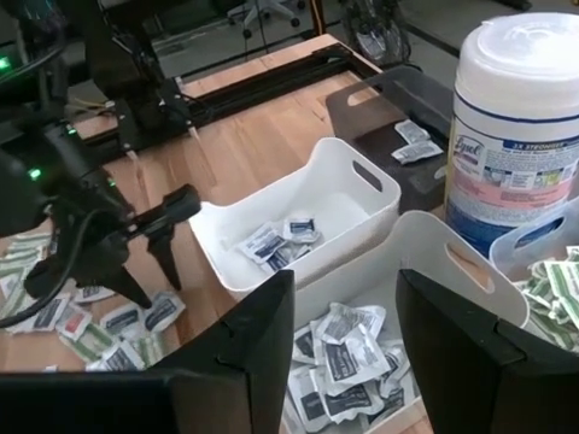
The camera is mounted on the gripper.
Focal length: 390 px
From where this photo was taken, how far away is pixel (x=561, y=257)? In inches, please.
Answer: around 13.9 inches
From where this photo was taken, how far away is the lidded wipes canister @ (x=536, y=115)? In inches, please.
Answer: around 10.0 inches
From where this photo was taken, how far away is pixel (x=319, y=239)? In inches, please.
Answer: around 17.7 inches
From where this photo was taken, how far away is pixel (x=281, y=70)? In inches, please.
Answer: around 29.7 inches
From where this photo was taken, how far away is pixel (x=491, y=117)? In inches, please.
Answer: around 10.7 inches
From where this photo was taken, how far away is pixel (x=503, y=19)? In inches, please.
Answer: around 11.6 inches
